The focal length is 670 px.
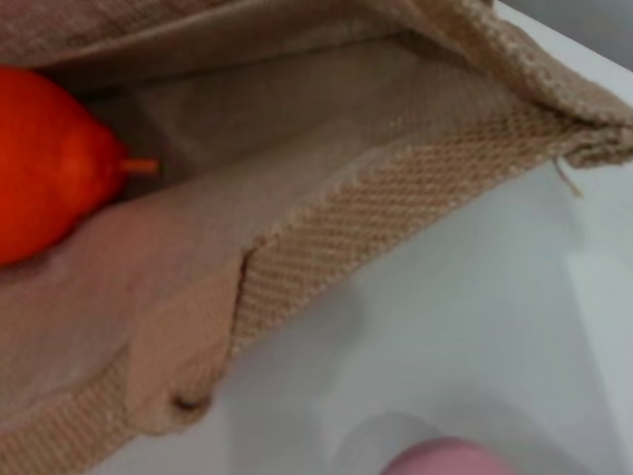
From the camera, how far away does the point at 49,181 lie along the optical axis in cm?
25.1

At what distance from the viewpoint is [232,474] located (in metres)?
0.237

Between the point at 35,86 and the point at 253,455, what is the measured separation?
15.9 cm

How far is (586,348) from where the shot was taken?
0.245 meters

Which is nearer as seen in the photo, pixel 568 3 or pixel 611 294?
pixel 611 294

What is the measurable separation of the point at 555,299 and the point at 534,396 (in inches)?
1.58

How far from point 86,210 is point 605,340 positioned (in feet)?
0.661

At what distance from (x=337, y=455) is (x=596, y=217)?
141 mm

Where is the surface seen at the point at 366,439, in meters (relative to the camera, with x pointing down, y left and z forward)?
(0.071, -0.017, 0.237)

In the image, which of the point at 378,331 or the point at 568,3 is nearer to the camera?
the point at 378,331

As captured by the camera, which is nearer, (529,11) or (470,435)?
(470,435)

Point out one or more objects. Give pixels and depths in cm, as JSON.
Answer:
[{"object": "orange", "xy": [21, 181], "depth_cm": 24.5}]

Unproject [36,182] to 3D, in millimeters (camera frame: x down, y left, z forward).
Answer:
(-20, 102, 248)

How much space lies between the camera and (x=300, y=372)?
25.4cm

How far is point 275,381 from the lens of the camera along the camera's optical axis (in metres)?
0.254

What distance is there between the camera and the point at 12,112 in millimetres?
245

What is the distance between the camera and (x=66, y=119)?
0.848 ft

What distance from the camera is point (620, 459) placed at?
0.224 m
